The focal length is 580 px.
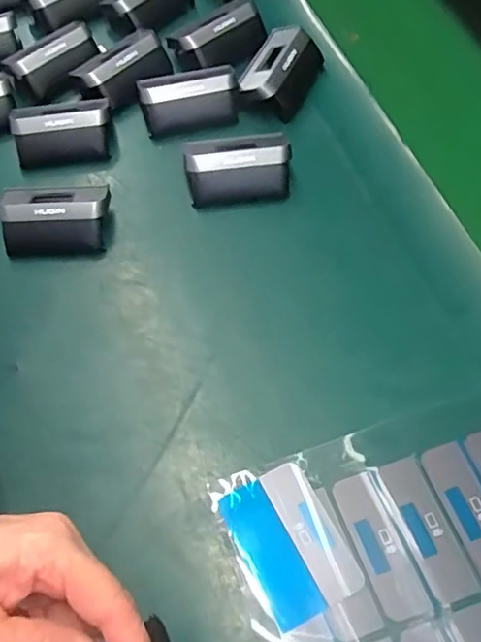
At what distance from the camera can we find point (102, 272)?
38.2cm

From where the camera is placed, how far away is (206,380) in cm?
35.1

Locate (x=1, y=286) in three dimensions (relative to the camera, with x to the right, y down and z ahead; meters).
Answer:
(-0.160, -0.023, 0.374)

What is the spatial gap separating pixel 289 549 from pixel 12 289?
234 mm

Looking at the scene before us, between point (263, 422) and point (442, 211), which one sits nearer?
point (263, 422)

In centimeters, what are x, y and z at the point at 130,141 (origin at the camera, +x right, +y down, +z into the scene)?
(-8.5, -13.7, 43.6)

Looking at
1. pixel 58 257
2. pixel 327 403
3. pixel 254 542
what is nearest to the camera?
pixel 254 542

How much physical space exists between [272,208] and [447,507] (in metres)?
0.215

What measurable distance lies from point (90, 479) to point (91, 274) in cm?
13.5

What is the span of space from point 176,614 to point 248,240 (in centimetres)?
23.2

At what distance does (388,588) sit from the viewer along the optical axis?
30.5 cm

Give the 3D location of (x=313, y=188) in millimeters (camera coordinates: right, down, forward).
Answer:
(50, -94, 423)

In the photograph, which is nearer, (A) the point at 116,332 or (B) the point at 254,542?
(B) the point at 254,542

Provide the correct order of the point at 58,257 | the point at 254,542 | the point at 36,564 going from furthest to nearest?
the point at 58,257
the point at 254,542
the point at 36,564

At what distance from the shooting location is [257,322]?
0.368 m

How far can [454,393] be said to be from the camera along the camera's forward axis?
0.353 m

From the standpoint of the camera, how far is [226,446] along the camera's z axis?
0.333m

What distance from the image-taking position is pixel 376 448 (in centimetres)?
33.8

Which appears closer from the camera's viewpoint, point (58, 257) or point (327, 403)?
point (327, 403)

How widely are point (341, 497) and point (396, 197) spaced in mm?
211

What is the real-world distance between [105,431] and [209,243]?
0.480 feet

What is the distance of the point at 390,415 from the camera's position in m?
0.347

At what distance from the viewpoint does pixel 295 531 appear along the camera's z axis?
1.029ft
